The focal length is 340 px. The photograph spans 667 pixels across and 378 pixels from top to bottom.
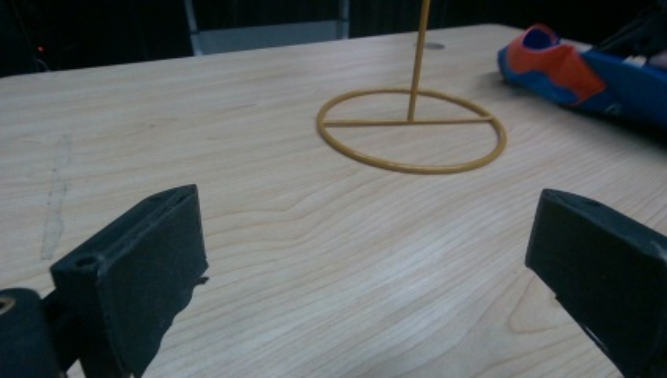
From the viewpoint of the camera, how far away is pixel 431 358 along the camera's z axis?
0.425 ft

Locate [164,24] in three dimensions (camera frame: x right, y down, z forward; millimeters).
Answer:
(-713, -698, 1438)

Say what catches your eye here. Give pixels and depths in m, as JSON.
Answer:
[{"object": "bag", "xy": [574, 71], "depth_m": 0.310}]

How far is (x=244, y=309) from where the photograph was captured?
0.477 ft

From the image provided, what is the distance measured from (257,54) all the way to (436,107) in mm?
272

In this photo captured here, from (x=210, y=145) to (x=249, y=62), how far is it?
0.225 m

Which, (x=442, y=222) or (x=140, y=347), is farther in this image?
(x=442, y=222)

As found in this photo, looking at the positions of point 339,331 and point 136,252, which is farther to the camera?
point 339,331

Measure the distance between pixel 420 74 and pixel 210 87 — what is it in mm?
244

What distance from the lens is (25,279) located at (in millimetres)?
155

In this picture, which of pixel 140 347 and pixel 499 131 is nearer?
pixel 140 347

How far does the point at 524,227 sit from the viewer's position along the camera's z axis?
19.1 cm

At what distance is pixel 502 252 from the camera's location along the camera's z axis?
17.5 cm

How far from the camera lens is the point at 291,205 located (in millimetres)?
203

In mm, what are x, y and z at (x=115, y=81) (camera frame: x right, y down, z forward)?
(-242, -120, 379)

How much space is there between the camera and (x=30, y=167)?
23.2 cm

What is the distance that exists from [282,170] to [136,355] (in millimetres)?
177

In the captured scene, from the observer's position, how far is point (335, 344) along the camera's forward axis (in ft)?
0.438
